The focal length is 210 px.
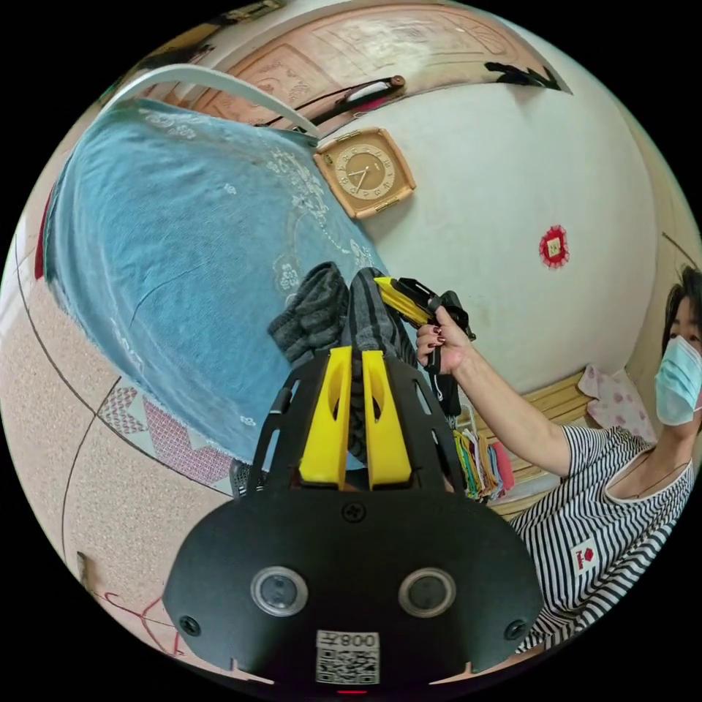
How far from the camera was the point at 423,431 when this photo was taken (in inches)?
2.95

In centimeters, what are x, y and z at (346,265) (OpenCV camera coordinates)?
(-2.4, -27.0, 57.4)

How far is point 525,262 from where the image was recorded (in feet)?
3.07

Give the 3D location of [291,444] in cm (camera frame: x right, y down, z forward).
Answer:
(-2.3, 3.2, 7.0)

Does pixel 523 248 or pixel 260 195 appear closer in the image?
pixel 260 195

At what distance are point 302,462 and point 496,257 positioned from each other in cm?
140.2

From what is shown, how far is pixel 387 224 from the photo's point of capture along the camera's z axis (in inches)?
37.30

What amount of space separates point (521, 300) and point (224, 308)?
5.413 feet

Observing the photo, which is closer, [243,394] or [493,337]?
[243,394]

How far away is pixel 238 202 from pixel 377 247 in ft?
3.10

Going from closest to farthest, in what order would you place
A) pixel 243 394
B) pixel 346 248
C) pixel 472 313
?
1. pixel 243 394
2. pixel 346 248
3. pixel 472 313

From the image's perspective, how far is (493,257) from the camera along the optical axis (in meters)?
0.97

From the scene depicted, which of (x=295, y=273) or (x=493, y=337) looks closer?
(x=295, y=273)

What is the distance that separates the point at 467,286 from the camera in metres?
1.14

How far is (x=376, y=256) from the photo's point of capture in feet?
3.25

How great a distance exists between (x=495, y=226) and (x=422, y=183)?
470 mm

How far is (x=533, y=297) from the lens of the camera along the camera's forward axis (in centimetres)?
108.7

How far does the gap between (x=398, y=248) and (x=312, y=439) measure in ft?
3.90

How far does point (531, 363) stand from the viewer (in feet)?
5.02

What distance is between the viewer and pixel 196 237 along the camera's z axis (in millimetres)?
171

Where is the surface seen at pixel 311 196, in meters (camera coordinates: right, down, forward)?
(-0.130, -0.489, 0.505)

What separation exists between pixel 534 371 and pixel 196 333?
8.072 ft

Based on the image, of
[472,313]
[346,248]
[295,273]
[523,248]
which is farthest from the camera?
[472,313]
